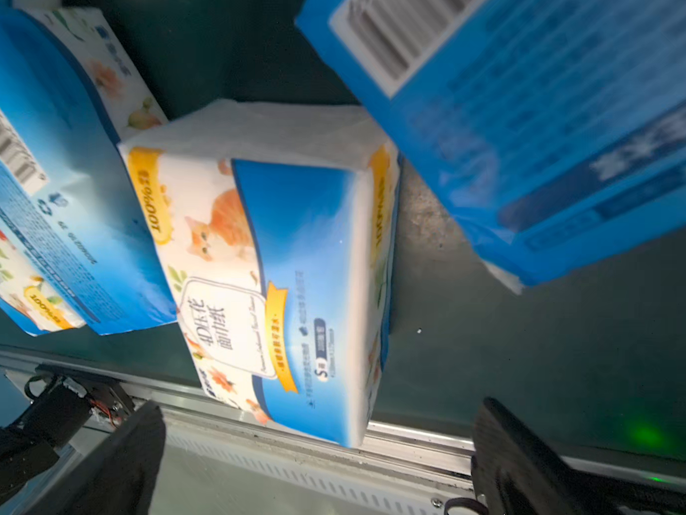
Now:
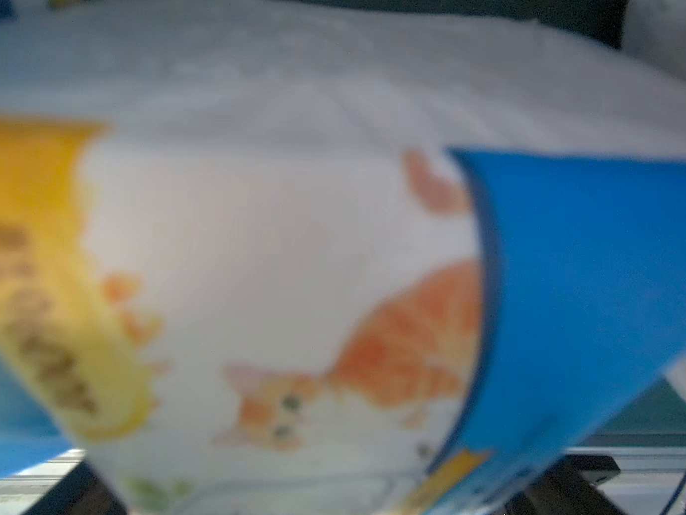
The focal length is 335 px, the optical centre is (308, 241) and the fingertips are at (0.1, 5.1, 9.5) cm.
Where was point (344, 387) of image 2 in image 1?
[215, 232]
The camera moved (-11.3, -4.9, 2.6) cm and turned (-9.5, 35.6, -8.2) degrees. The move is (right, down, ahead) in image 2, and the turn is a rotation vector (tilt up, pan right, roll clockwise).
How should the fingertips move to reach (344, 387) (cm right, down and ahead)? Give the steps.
Same point in image 1: (215, 232)
Lens distortion: small
Without the rotation = (215, 232) rotated by (9.5, -35.6, 8.2) degrees = (-106, 111)
Disparity in x = -106 - 344 = -450 px
Pixels from centre = -106 - 308 = -414 px
Depth = (focal length * move right - pixels from centre * move ahead) / disparity = (335 * (-11.3) - (-414) * 2.6) / (-450) = (-3785.5 - (-1076.4)) / (-450) = -2709.1 / (-450) = 6.0 cm
Right of the camera = (x - centre x) * depth / focal length = (344 - 308) * 6.0 / 335 = 0.6 cm
Down from the camera = (y - centre y) * depth / focal length = (387 - 241) * 6.0 / 335 = 2.6 cm
From the fingertips = (right, down, depth) - fingertips = (0.6, 2.6, 6.0) - (0.1, 5.1, 9.5) = (0.5, -2.5, -3.5) cm
Between the fingers? no
